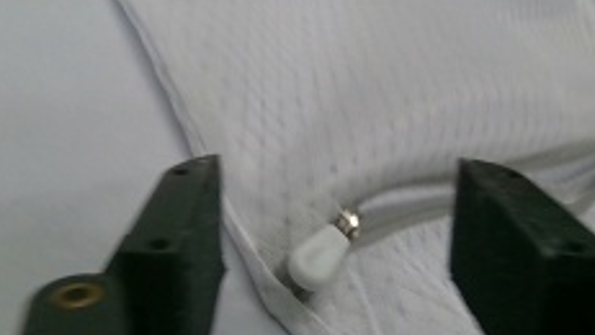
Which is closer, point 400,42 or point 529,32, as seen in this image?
point 400,42

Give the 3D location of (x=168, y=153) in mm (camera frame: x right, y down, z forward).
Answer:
(-36, -4, 157)

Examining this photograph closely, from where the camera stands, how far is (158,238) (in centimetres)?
7.7

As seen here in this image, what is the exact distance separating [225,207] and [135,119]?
38mm

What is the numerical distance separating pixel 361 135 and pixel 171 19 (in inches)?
2.95

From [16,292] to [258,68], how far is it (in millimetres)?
106

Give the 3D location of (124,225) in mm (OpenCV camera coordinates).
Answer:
(-43, 14, 137)

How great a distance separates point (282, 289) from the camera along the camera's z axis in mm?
142

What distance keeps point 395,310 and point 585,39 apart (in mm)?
260

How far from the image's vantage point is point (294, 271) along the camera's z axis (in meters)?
0.14

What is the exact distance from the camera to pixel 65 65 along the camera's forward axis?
0.16 m

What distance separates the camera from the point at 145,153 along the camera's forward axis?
154mm

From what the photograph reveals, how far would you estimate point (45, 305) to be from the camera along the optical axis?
2.60 inches

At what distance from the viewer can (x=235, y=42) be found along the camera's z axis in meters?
0.20

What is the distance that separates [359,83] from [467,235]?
116mm

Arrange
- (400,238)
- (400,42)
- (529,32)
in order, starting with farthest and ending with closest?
(529,32), (400,42), (400,238)

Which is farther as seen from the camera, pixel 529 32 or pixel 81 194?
pixel 529 32

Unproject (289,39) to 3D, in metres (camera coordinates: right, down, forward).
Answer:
(-0.003, -0.046, 0.207)

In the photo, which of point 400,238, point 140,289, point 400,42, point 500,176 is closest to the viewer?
point 140,289

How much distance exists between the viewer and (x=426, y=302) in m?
0.15

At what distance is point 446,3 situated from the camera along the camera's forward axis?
0.915 feet

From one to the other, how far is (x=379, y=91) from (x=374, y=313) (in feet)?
0.29
